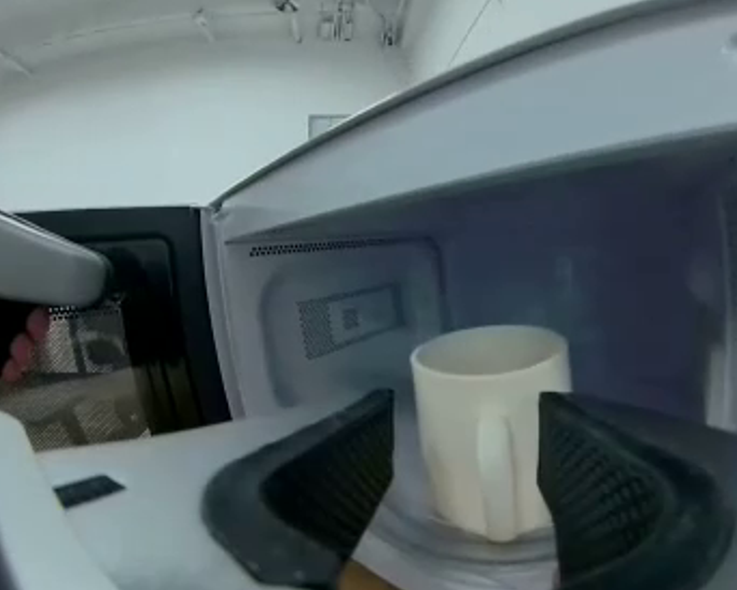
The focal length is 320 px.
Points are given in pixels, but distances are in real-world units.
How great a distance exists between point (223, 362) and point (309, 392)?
8.0cm

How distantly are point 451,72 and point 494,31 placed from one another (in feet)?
5.226

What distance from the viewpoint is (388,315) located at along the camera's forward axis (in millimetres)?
378

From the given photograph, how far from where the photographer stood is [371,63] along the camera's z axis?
2.553 metres

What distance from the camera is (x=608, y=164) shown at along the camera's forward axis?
0.207ft

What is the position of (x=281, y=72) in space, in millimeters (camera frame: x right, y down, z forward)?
(-881, -1899, 2526)

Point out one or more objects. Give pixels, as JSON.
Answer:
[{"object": "cream cup", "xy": [488, 420]}]

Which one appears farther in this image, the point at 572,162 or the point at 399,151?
the point at 399,151

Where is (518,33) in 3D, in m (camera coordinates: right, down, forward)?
(0.539, -1.031, 0.922)

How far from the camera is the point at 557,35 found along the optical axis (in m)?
0.049

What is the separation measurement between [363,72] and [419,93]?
3147mm

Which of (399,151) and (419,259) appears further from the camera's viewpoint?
(419,259)

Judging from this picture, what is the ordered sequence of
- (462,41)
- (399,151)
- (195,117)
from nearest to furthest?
(399,151) → (462,41) → (195,117)

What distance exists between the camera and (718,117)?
32mm

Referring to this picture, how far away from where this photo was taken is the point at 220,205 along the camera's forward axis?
9.04 inches

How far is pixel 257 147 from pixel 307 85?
0.701m

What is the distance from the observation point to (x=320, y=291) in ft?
1.011

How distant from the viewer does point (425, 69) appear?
80.18 inches
